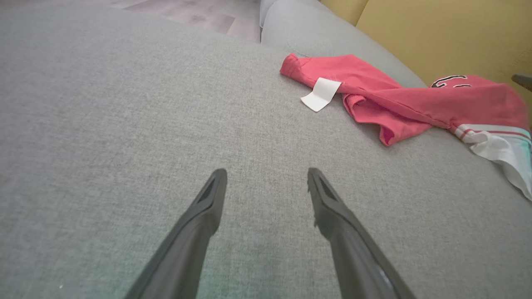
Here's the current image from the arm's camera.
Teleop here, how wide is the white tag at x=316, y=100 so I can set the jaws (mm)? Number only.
25
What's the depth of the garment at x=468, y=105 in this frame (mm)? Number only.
262
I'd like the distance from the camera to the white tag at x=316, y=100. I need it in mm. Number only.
232
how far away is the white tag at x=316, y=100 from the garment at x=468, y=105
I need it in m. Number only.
0.216
